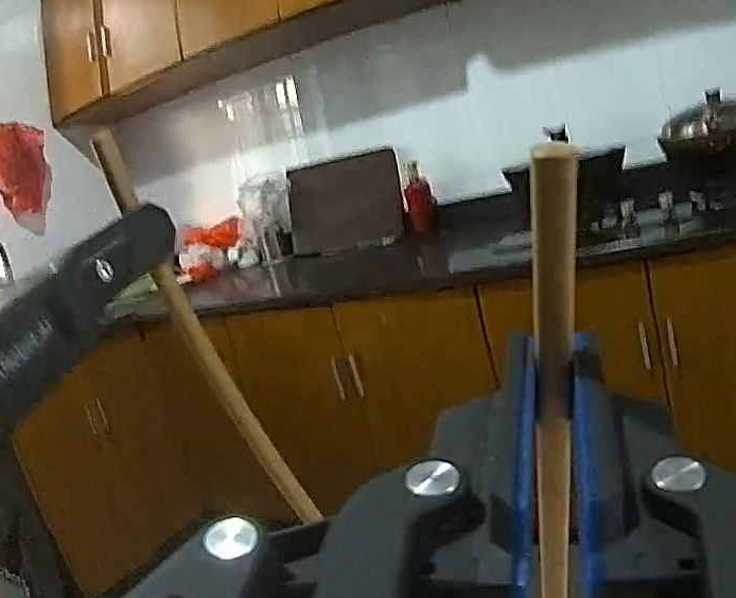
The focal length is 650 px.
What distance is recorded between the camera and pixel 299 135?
2228mm

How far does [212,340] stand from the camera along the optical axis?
1863 millimetres

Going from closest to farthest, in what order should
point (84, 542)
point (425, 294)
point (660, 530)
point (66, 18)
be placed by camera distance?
1. point (660, 530)
2. point (425, 294)
3. point (84, 542)
4. point (66, 18)

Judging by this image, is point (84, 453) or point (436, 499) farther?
point (84, 453)

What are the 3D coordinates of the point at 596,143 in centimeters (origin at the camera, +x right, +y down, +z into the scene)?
(64.7, -44.2, 174.0)

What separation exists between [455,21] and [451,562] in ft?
6.563

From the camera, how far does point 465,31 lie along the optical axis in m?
1.850

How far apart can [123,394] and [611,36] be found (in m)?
1.813

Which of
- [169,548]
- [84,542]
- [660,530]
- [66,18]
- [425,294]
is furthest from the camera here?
[66,18]

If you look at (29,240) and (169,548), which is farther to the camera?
(29,240)

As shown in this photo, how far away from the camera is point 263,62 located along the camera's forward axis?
217.6 centimetres

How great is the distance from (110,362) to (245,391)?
1.463ft

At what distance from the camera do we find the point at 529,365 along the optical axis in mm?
110

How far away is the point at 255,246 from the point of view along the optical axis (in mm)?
2322

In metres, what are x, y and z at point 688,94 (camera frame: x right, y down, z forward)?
(0.878, -0.561, 1.583)

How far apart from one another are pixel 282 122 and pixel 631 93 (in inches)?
47.54

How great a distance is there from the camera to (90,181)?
2539 mm

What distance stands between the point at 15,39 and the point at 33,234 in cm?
74.4

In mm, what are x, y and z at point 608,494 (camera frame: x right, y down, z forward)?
(30, 26, 79)

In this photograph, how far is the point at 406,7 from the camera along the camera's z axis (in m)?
1.822

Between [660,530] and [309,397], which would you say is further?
[309,397]

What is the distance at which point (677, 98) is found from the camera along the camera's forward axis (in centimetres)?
160.0

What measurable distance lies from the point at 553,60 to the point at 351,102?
69.1cm
